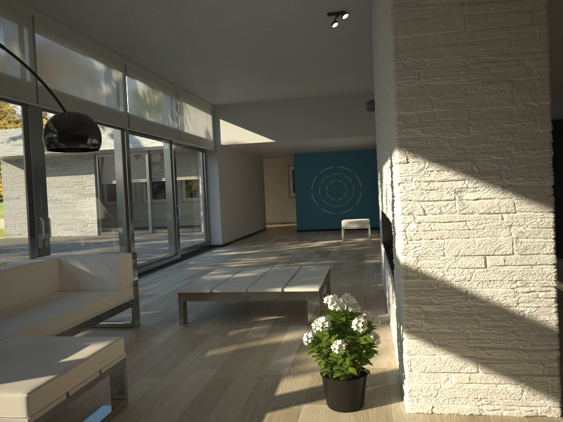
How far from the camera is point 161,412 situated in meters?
2.51

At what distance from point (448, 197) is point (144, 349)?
2.45 meters

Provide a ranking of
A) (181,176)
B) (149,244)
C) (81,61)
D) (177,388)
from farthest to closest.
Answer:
(181,176) > (149,244) > (81,61) > (177,388)

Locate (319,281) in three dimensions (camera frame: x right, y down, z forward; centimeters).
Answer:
(33, 68, 431)

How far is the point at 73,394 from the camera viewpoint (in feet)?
7.05

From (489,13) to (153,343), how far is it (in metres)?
3.11

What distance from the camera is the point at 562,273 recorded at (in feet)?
18.9

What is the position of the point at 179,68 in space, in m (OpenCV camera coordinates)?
(-1.54, -2.05, 7.34)

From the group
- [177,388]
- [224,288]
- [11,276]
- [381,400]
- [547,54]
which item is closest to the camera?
[547,54]

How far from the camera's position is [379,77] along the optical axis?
4148 millimetres

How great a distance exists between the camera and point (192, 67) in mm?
7342

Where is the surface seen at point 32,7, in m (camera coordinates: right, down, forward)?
(-2.44, -1.93, 4.78)

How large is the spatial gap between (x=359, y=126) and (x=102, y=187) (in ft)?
18.4

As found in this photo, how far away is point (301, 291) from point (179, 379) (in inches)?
54.1

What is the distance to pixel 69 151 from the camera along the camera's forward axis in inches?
104

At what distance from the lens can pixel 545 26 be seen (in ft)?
7.26

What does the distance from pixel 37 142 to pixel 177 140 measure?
143 inches

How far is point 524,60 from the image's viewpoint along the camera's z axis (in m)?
2.24

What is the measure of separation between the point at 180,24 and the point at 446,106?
4.04 meters

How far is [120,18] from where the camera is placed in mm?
5222

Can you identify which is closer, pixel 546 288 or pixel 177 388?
pixel 546 288

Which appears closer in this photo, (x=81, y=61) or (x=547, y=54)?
(x=547, y=54)

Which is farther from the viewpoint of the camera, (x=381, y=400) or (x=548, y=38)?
(x=381, y=400)
